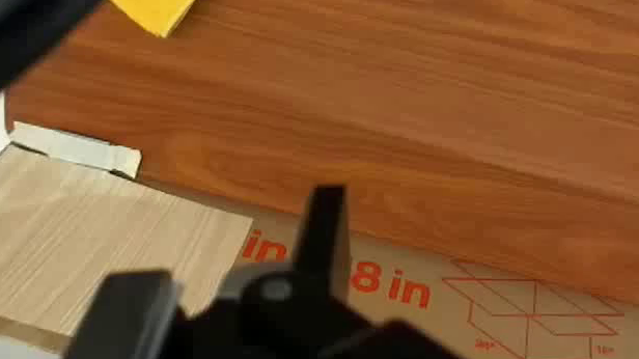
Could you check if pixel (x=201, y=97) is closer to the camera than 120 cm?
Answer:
yes
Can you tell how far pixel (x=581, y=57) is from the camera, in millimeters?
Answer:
510 mm
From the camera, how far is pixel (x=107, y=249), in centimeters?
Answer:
60.1 cm
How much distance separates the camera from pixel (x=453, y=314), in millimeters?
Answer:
580 mm
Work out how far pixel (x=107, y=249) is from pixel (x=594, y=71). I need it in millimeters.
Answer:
381 mm
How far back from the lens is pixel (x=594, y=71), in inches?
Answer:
20.2 in
